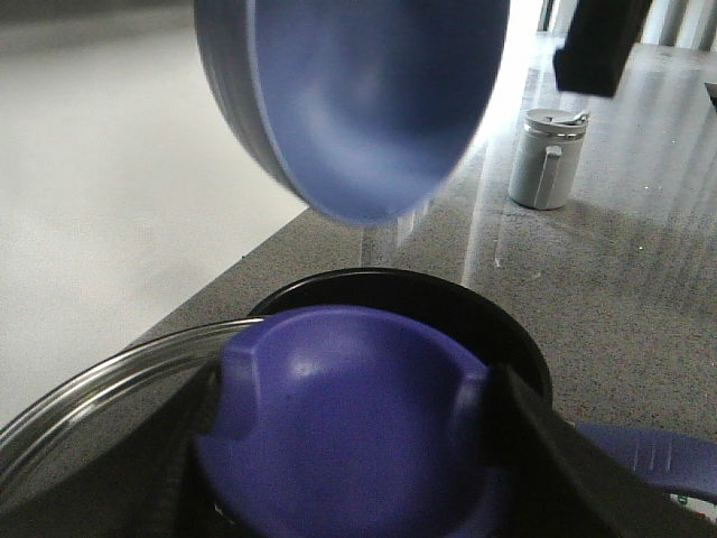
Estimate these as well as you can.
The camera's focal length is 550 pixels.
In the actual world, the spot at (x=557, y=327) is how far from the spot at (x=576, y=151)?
About 12.3 inches.
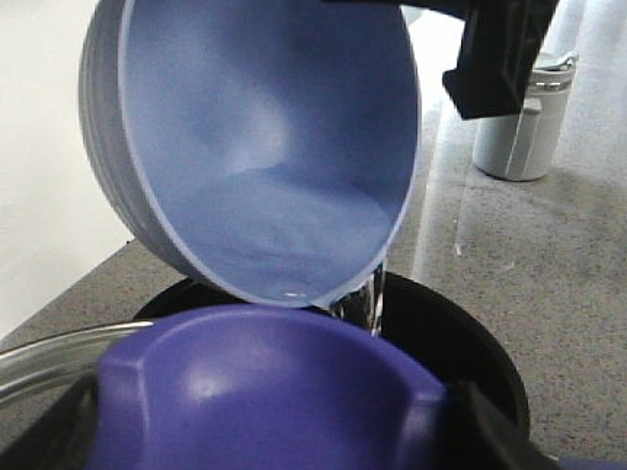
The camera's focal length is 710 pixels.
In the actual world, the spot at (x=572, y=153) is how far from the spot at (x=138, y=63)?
About 29.2 inches.
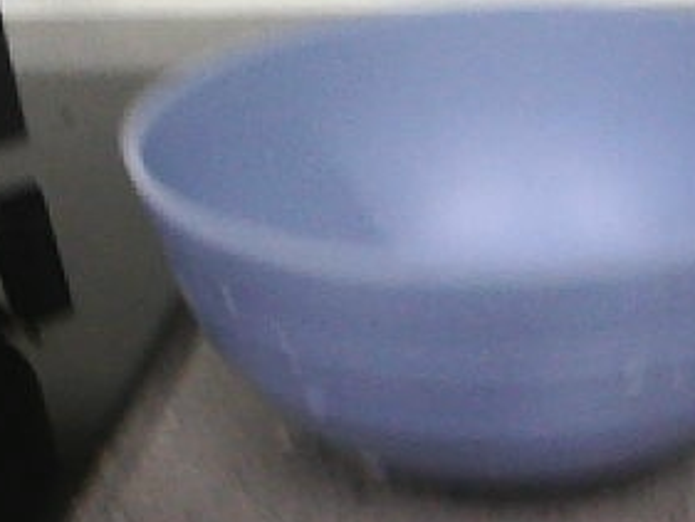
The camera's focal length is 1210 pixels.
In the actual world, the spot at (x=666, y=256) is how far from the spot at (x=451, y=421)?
About 1.9 inches.
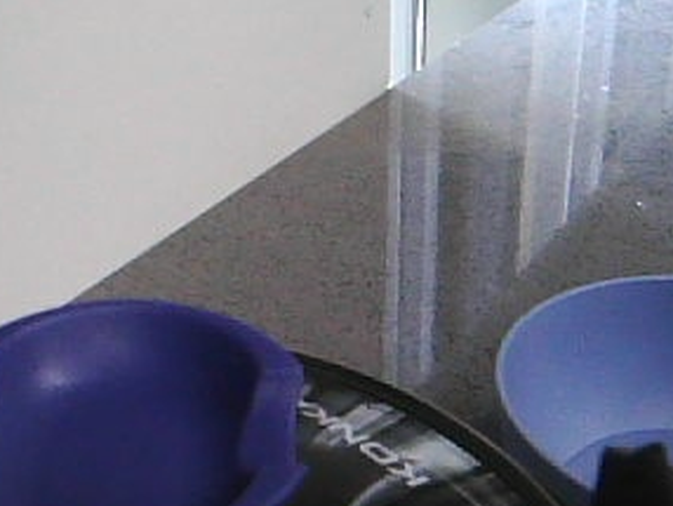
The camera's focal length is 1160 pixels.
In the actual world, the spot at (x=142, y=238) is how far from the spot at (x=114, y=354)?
About 16.3 inches.
